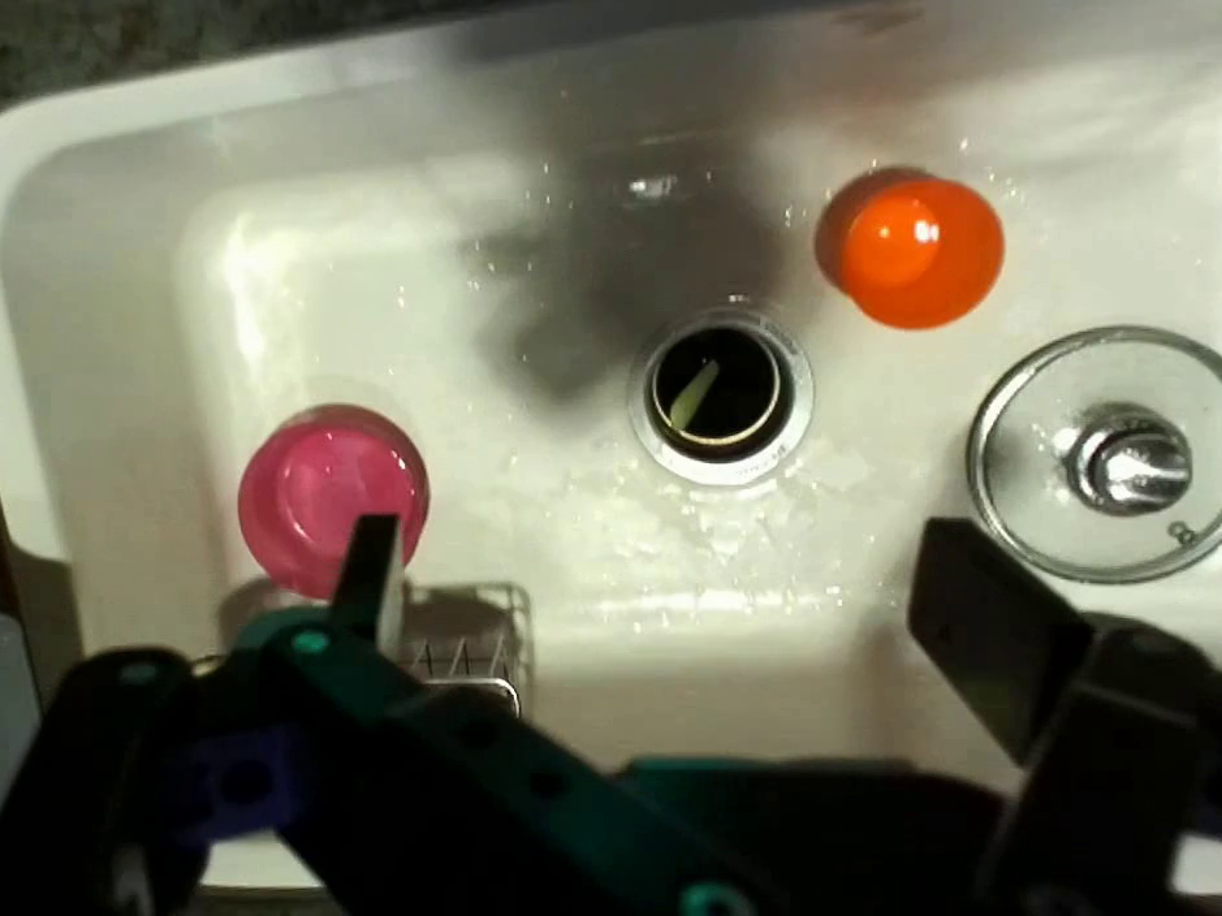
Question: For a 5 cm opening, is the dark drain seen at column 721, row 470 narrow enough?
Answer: No

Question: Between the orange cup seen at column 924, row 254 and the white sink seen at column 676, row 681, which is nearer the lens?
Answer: The orange cup

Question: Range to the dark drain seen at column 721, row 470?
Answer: 61.2 cm

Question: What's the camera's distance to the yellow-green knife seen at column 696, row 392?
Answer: 60.6 cm

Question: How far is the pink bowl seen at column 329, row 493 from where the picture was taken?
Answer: 64.6 cm

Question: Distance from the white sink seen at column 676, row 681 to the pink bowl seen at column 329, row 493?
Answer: 26.1 cm

